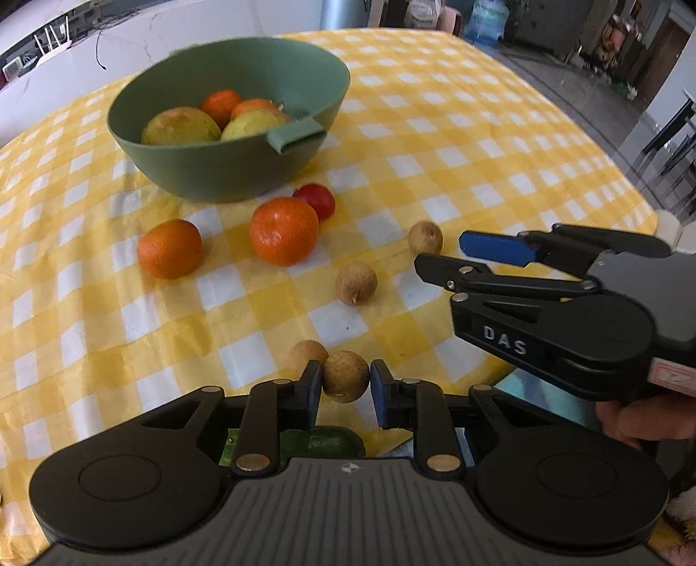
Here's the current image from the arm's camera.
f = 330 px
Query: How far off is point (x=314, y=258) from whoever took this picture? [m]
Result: 0.226
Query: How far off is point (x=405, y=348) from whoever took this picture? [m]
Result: 0.205
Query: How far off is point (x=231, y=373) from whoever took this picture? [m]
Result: 0.182
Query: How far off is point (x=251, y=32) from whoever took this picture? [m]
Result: 1.197
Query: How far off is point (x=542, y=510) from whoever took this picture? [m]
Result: 0.041
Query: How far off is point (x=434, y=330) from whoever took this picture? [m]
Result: 0.214
